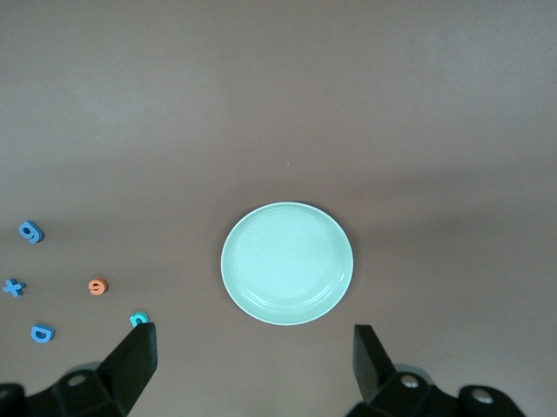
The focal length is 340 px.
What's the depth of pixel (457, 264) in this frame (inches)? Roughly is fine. Around 21 in
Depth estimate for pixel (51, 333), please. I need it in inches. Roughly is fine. Around 22 in
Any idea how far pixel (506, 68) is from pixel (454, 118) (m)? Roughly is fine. Around 0.09 m
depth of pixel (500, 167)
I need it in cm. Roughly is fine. Around 49 cm
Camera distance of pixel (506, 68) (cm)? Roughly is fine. Around 46 cm
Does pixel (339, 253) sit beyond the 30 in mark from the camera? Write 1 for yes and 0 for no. 0
